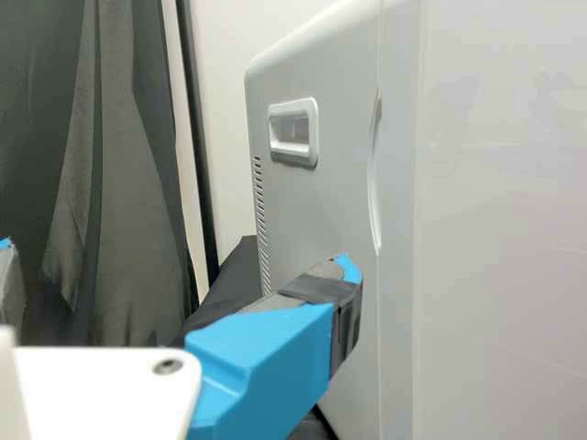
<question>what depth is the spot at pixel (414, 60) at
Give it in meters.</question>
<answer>0.188 meters</answer>
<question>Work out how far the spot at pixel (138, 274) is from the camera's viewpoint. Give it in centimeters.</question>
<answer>87.8 centimeters</answer>
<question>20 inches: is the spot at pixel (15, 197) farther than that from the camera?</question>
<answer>yep</answer>
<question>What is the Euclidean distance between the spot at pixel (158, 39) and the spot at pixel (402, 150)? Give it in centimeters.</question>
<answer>76.4 centimeters</answer>
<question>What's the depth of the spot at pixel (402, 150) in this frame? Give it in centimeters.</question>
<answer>20.8 centimeters</answer>
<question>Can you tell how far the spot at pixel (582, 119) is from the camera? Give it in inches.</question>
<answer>8.3 inches</answer>
